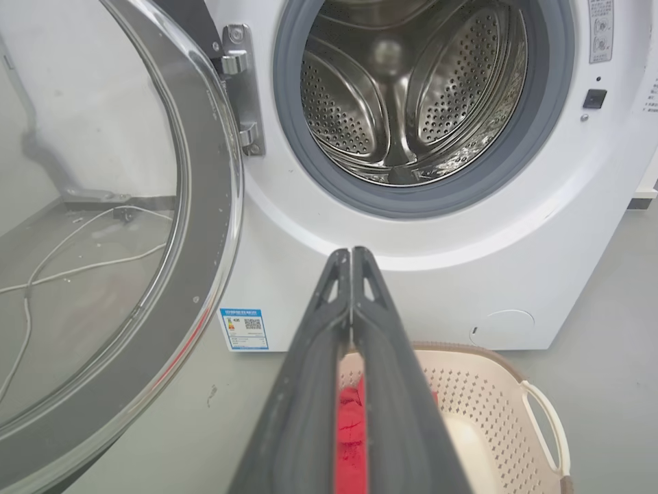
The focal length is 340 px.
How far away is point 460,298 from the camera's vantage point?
0.540 meters

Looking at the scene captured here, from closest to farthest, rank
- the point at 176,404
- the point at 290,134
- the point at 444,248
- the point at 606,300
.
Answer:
the point at 290,134, the point at 444,248, the point at 176,404, the point at 606,300

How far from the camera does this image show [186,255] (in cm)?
31.6

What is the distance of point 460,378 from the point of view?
1.681 feet

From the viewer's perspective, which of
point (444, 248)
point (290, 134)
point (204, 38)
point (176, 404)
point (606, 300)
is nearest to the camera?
point (204, 38)

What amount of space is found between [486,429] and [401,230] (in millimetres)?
339

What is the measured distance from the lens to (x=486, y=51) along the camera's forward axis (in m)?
0.659

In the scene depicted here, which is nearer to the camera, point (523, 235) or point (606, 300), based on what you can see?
point (523, 235)

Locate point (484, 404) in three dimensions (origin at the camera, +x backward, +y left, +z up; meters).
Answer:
(-0.508, -0.240, -0.244)

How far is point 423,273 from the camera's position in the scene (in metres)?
0.512

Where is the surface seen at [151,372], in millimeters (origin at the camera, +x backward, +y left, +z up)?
(-279, 140, -99)

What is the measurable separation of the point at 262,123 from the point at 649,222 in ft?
4.223

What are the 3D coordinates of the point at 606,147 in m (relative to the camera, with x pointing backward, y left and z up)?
(-0.385, -0.346, 0.124)

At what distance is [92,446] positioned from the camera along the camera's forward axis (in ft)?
0.781

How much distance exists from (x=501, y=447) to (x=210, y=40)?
0.624 metres

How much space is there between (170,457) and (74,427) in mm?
365

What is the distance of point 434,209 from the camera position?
1.530ft

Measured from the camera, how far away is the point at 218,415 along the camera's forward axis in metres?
0.591

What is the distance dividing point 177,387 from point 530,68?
739 millimetres

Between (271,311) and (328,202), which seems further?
(271,311)

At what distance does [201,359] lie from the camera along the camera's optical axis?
0.683 m

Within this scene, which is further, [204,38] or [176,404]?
[176,404]

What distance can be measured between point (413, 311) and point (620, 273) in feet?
2.250
